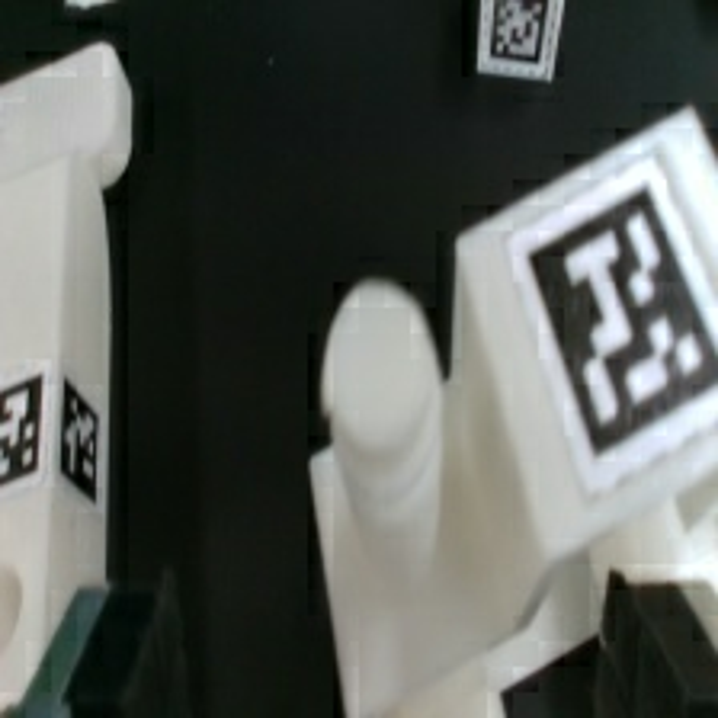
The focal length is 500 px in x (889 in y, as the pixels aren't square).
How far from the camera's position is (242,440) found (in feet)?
0.60

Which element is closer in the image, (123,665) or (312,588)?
(123,665)

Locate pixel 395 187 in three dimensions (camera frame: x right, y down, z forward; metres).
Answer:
(0.013, -0.037, 0.203)

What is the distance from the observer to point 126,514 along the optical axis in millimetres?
180

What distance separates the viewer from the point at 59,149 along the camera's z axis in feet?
0.66

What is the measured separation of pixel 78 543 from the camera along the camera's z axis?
16.3 cm

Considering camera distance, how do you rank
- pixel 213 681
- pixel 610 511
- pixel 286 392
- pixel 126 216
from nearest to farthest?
1. pixel 610 511
2. pixel 213 681
3. pixel 286 392
4. pixel 126 216

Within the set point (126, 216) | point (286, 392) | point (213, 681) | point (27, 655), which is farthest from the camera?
point (126, 216)

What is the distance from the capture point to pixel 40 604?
145 mm

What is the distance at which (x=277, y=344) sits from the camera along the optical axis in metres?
0.19

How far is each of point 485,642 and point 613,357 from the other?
36mm

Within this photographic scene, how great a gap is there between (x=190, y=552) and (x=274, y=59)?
0.13 metres

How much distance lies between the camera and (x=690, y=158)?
76mm

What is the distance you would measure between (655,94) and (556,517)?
0.571 feet

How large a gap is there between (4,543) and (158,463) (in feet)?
0.16

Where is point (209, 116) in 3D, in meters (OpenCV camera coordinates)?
(-0.069, -0.059, 0.225)

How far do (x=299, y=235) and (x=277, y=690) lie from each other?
9.7 cm

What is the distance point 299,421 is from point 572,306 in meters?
0.12

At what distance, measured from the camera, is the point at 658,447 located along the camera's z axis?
6.6cm

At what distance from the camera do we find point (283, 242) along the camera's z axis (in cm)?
20.3

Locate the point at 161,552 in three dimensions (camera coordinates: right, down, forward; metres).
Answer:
(-0.070, 0.039, 0.175)

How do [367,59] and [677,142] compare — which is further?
[367,59]
